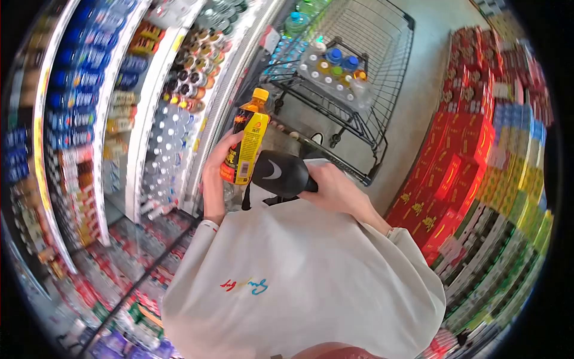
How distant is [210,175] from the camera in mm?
388

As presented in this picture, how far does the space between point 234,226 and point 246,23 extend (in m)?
1.139

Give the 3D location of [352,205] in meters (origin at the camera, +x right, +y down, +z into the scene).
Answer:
(0.128, 0.062, 0.291)

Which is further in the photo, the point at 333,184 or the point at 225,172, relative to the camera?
the point at 225,172

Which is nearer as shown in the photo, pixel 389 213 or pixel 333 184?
pixel 333 184

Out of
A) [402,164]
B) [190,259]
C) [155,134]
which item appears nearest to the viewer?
[190,259]

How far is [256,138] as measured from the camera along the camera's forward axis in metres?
0.349

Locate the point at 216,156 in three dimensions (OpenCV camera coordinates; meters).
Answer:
(-0.128, -0.025, 0.366)

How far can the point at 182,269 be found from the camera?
248mm

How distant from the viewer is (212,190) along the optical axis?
397mm

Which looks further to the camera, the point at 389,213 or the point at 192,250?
the point at 389,213

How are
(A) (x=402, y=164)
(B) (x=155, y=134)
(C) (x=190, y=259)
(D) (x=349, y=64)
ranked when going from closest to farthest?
1. (C) (x=190, y=259)
2. (D) (x=349, y=64)
3. (B) (x=155, y=134)
4. (A) (x=402, y=164)

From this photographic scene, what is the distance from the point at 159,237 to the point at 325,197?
4.662 feet

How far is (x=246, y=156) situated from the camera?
14.12 inches

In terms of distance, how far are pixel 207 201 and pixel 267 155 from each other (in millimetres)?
189

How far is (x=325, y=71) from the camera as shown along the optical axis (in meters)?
0.764

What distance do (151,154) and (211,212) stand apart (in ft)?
2.841

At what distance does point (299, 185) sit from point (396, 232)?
247 mm

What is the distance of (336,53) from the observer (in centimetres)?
65.1

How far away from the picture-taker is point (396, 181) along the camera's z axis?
4.497 ft

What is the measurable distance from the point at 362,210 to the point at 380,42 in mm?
995

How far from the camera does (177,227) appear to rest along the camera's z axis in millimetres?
1116

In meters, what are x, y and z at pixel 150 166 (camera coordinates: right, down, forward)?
(-0.819, -0.013, 0.974)
